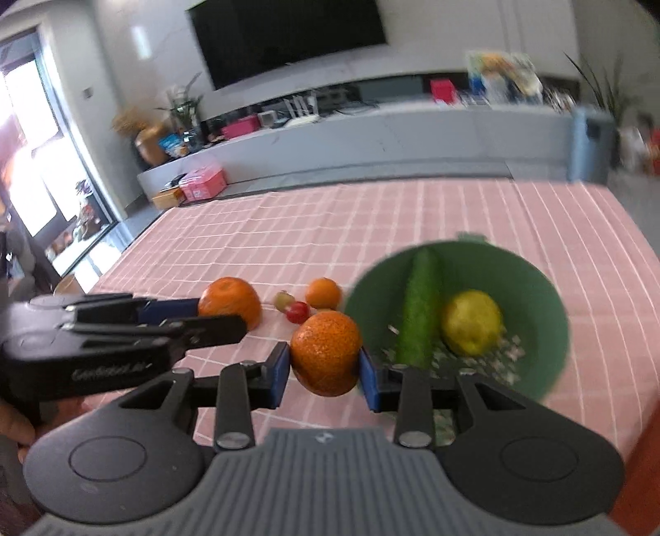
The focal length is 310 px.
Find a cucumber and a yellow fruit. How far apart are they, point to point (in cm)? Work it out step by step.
Cucumber: at (418, 304), depth ≈ 26.3 cm
Yellow fruit: at (471, 323), depth ≈ 24.1 cm
Difference across the image ≈ 4.5 cm
Depth difference = 26.3 - 24.1 = 2.2 cm
Total distance = sqrt(difference across the image^2 + depth difference^2) = sqrt(4.5^2 + 2.2^2) = 5.0 cm
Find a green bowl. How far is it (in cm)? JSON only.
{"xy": [548, 296], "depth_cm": 21.6}
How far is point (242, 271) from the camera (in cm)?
48.5
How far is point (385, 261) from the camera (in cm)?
29.2
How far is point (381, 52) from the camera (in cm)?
141.7
